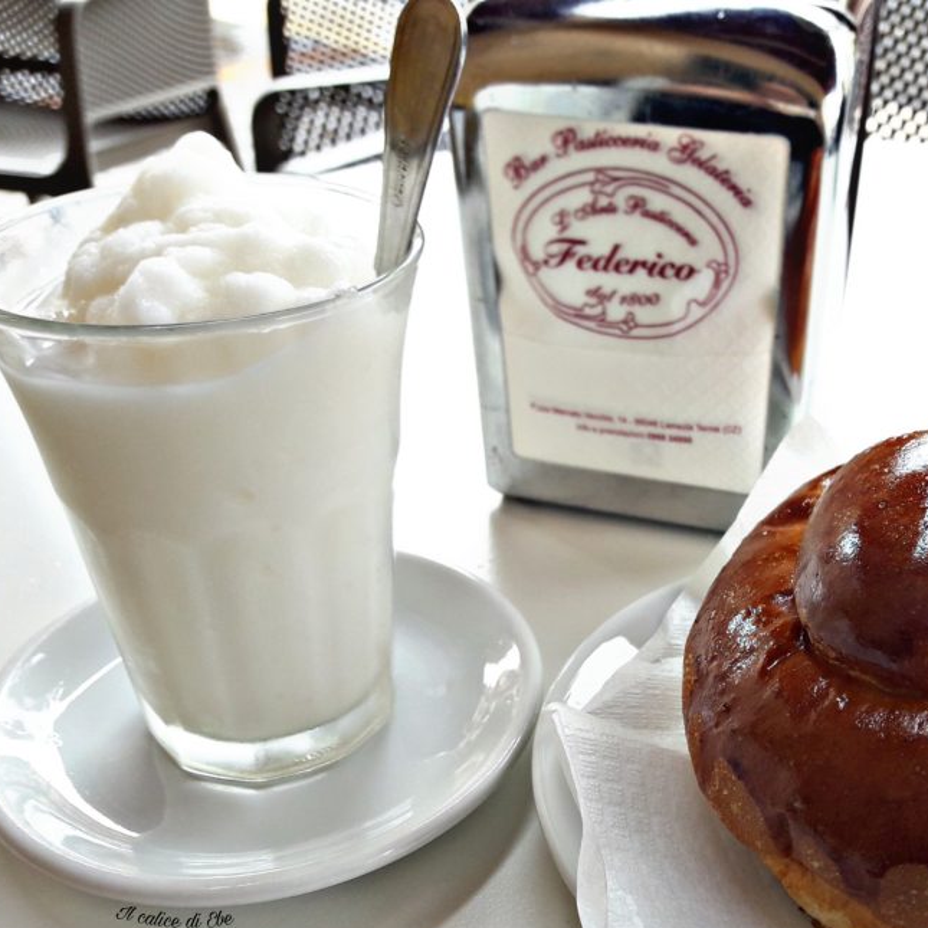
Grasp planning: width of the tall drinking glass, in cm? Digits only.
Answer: 7.3
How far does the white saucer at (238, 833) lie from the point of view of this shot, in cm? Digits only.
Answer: 40.7
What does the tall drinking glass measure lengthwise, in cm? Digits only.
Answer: 13.2
